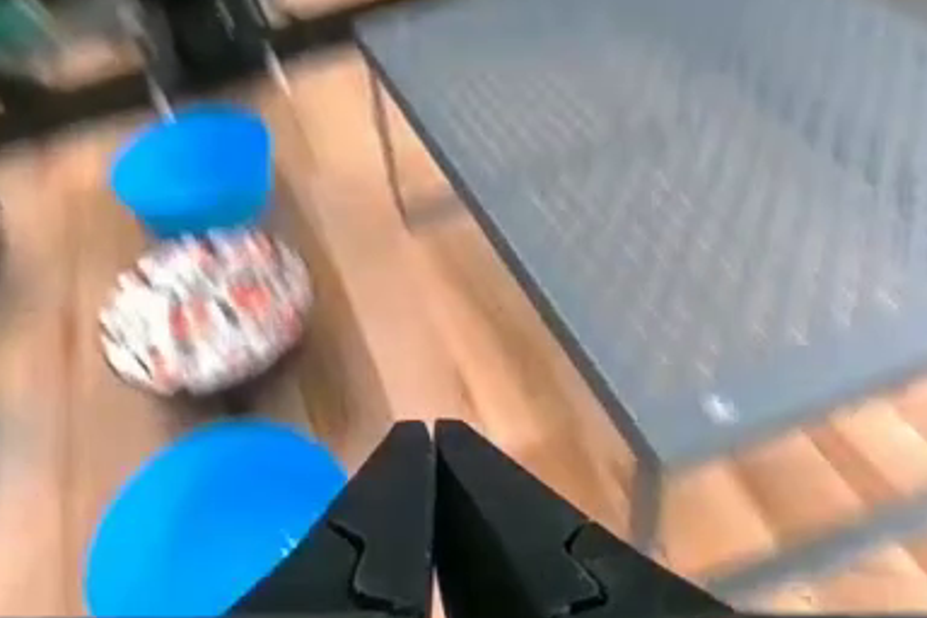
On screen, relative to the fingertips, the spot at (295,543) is lower.
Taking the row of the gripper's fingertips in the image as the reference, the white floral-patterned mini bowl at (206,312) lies above it.
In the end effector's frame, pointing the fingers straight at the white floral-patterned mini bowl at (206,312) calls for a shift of 10.6cm to the left and 10.6cm down.
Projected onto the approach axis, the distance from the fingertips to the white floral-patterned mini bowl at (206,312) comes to 35.1cm.
